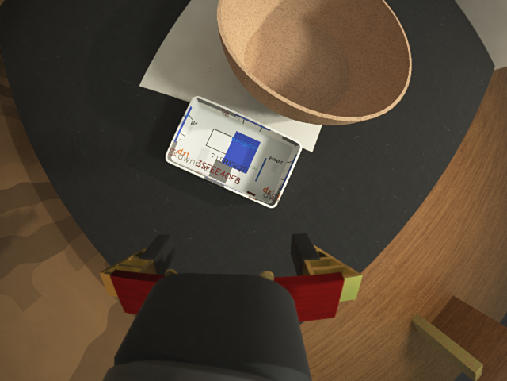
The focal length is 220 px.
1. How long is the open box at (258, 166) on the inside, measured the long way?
133 mm.
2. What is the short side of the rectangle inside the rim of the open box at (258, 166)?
78 mm.
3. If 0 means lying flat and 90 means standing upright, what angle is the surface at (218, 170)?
0 degrees.
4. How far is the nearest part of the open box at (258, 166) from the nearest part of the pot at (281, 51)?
18 mm.
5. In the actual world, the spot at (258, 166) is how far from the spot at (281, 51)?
166 mm.
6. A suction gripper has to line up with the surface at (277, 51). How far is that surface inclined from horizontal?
0 degrees.
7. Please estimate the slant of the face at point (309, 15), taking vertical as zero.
26 degrees.
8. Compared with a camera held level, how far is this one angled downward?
83 degrees.
